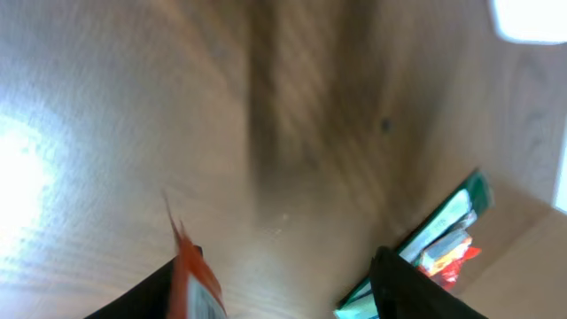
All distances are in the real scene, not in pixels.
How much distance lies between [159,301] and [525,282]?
98.5 cm

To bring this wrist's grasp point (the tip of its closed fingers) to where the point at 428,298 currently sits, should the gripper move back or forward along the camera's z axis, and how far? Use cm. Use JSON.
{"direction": "back", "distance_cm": 3.4}

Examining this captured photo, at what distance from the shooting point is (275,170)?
23.6 cm

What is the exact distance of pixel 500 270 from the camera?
2.562 ft

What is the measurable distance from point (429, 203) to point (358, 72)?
267 millimetres

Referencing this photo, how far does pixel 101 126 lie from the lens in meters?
0.16

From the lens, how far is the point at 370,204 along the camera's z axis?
33.3cm

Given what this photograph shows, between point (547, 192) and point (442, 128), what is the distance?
1.951 feet

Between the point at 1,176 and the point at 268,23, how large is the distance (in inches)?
6.58

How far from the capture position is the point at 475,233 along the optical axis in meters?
0.58

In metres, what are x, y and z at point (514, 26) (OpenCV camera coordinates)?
(0.203, -0.119, 0.253)

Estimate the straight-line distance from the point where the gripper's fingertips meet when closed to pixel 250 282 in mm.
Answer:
231

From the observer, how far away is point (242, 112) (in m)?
0.19

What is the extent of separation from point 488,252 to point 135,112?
0.86m

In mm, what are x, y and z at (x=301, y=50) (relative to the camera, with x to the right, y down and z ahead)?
(11, -73, 191)

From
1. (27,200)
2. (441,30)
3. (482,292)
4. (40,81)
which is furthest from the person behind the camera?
(482,292)

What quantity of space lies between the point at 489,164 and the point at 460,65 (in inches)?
9.20

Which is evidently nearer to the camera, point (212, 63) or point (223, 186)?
point (212, 63)

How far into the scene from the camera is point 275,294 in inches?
13.37

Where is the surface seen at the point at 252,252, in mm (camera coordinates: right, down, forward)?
(-32, 89, 278)

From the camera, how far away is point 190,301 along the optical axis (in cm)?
8.8

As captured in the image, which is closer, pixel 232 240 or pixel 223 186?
pixel 223 186

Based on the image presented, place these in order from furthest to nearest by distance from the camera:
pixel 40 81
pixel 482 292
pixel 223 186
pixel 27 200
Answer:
pixel 482 292 > pixel 223 186 > pixel 27 200 > pixel 40 81

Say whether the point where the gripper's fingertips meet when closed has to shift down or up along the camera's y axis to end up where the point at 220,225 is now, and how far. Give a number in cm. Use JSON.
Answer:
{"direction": "down", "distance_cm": 2.1}

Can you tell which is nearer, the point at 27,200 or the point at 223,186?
the point at 27,200

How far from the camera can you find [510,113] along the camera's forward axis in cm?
37.9

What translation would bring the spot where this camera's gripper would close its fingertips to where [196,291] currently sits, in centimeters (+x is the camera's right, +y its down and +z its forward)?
(-2.8, 1.0, -0.1)
